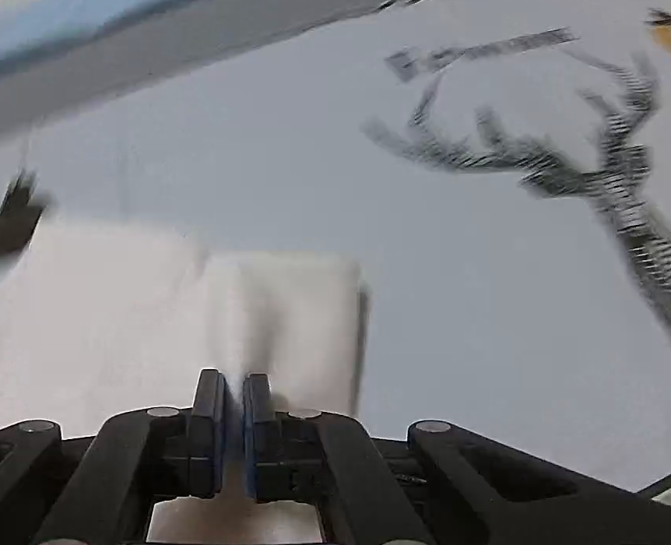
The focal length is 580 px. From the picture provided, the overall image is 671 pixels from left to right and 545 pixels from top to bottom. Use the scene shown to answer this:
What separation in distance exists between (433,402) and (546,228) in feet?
0.322

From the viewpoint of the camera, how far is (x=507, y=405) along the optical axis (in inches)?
8.24

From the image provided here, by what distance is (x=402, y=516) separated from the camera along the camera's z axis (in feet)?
0.226

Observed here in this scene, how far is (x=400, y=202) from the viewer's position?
27.0 centimetres

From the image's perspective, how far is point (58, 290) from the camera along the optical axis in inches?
10.22

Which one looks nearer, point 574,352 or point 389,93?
point 574,352

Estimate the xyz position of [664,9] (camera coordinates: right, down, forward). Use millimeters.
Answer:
(253, -186, 350)

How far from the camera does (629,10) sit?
35.1 cm

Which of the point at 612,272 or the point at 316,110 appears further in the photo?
the point at 316,110

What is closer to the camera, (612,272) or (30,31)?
(612,272)

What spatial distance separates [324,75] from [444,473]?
0.958 ft

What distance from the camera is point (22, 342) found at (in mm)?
244

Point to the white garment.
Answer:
(279, 327)

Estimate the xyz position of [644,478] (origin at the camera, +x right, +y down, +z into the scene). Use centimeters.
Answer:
(11.8, 7.5, 18.5)

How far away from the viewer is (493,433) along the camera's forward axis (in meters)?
0.204

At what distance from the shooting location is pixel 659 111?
290 millimetres

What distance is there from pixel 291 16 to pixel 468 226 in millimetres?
214

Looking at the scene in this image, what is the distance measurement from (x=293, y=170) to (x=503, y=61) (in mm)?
149
